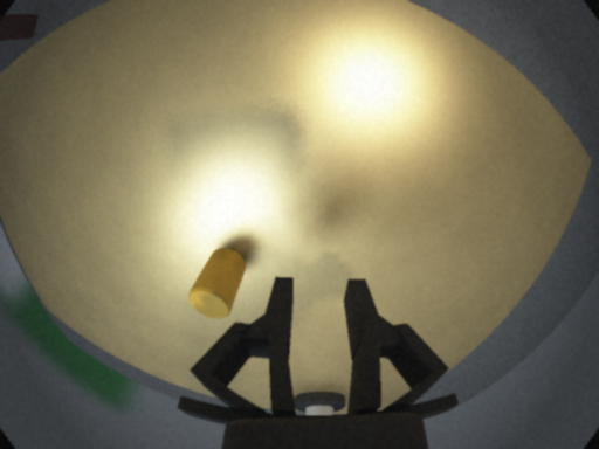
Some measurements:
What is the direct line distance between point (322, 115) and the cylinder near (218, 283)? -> approx. 11.3 centimeters
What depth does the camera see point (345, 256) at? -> approx. 15.4 centimeters
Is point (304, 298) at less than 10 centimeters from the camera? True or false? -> false
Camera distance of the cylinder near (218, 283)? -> approx. 12.5 centimeters
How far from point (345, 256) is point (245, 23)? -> approx. 16.1 centimeters
